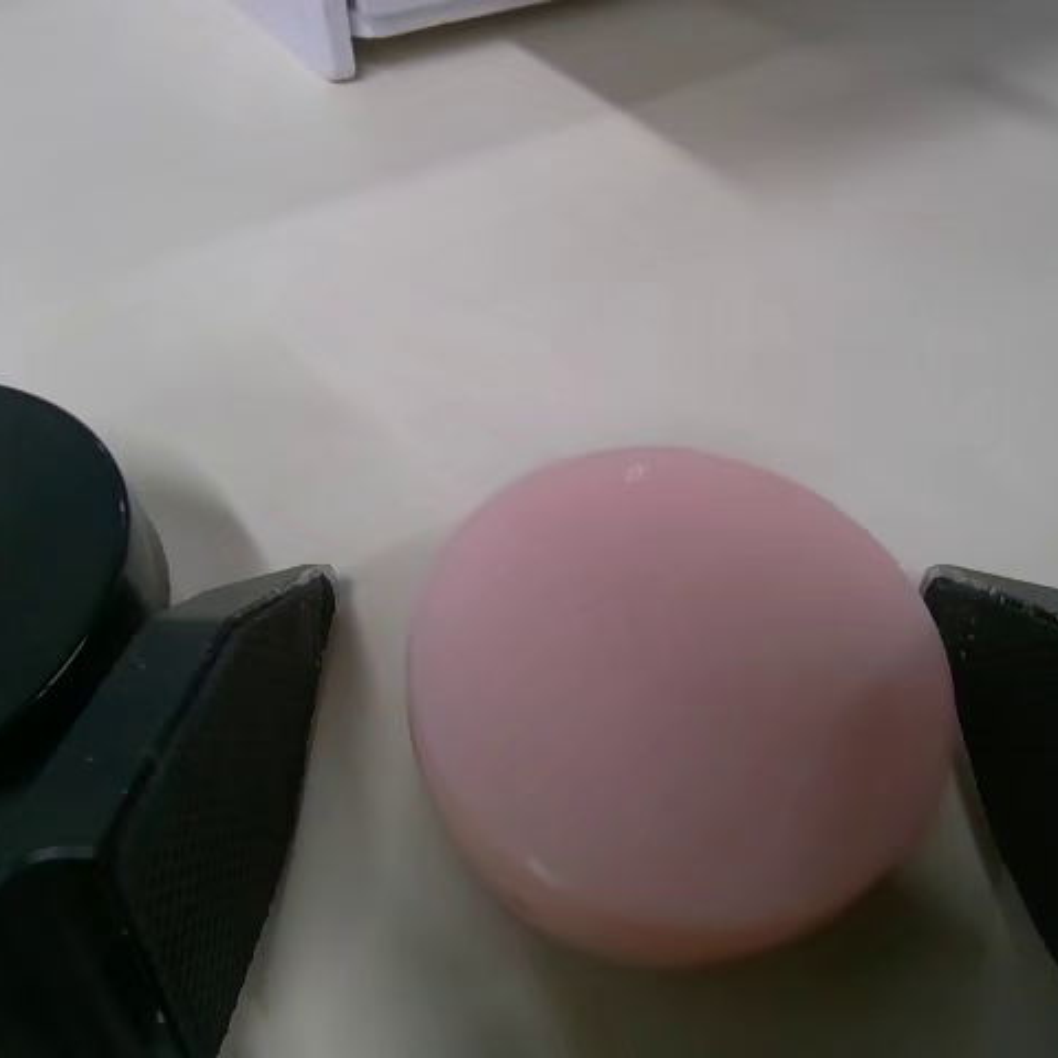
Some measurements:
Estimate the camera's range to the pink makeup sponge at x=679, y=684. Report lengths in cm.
7.9
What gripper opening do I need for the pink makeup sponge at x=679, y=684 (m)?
0.052
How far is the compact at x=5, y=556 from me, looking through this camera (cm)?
8.1
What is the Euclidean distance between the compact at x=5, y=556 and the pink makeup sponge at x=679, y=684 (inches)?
2.5
